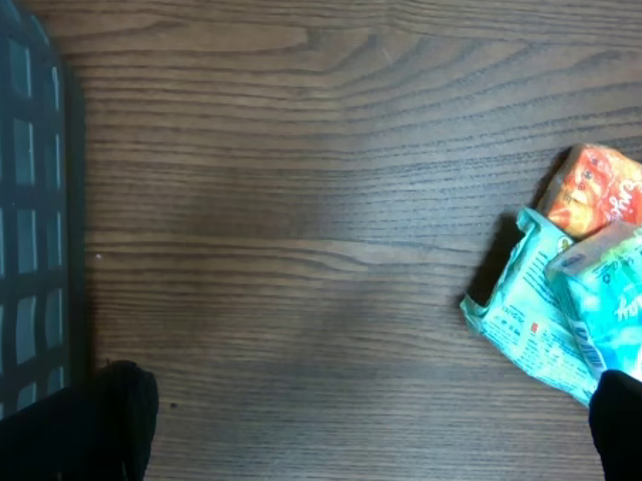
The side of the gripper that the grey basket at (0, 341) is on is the left.
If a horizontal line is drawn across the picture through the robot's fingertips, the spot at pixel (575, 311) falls above it.
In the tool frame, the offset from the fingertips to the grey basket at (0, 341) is 5.3 inches left, 1.6 inches down and 2.4 inches forward.
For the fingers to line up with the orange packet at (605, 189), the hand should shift 5.1 inches right.
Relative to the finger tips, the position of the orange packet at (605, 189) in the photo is higher.
